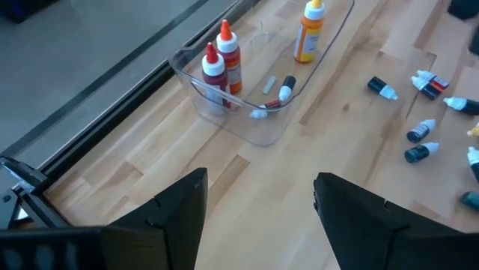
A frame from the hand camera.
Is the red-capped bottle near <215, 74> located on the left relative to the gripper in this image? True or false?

True

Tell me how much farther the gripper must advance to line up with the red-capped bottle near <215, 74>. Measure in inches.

9 in in the pointing direction.

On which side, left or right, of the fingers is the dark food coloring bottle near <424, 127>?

Right, judging by the image.

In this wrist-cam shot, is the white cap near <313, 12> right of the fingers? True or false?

True

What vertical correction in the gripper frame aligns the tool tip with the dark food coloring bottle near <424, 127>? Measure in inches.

Shift 2 in down.

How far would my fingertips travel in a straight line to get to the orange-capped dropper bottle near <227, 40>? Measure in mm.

Something like 258 mm.

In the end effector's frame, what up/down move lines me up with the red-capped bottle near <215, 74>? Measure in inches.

You'd move 1 in up.

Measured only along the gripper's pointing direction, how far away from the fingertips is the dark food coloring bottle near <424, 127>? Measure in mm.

234 mm along the approach axis.

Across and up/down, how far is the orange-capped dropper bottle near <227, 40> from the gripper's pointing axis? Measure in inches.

Move 1 in left and 3 in up.

